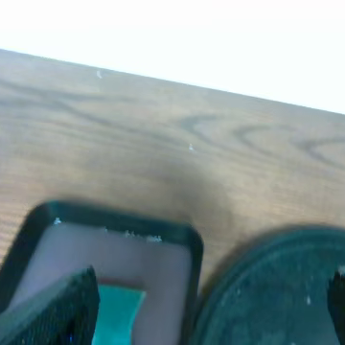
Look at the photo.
What's the depth of the brown tray at pixel [111, 257] in this frame? Report lengths in meters. Round it. Answer in JSON. -> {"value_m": 0.36}
In the actual world, the brown tray at pixel [111, 257] is how far from point [249, 167]? Report lengths in meters. Round it. Answer in JSON. -> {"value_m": 0.23}
camera to point [153, 303] distance pls
Report lengths in meters. Round it. Answer in JSON. -> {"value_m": 0.34}
How far is point [13, 22] located from point [193, 186]? Report lengths in meters. Round it. Answer in JSON. -> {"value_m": 0.37}
What is the distance between the camera and point [212, 153]? Report lengths in meters. Round it. Answer in JSON. -> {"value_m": 0.46}
Point [249, 167] is how far from the camera? Report lengths in meters. Round it. Answer in JSON. -> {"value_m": 0.46}
